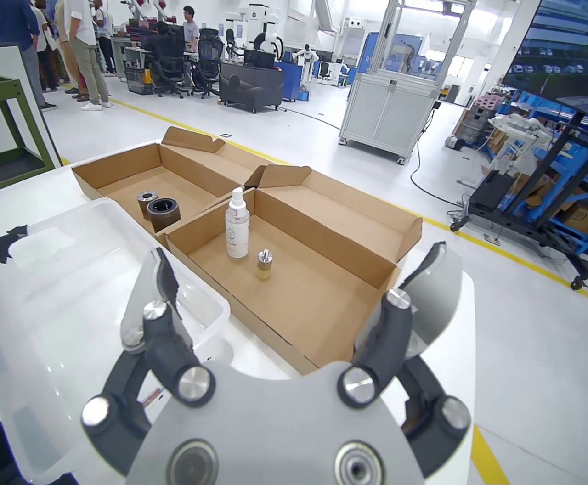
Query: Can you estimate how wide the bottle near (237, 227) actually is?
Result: ~38 millimetres.
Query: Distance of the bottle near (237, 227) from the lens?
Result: ~360 millimetres.
